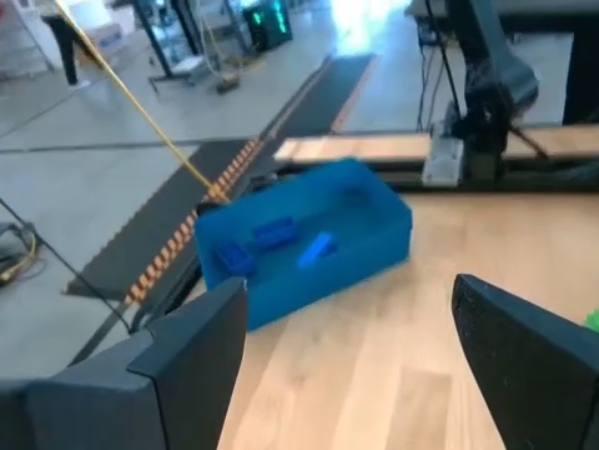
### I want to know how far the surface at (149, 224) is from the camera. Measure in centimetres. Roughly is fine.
237 cm.

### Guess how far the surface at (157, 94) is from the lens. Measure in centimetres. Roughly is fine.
440 cm, roughly.

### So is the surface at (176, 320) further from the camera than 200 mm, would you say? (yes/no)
No

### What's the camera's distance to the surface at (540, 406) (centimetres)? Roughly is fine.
About 7 cm from the camera.

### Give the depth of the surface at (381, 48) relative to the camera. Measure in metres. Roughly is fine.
It's about 3.75 m away.

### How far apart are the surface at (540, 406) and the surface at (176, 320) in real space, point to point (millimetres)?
It comes to 70 mm.

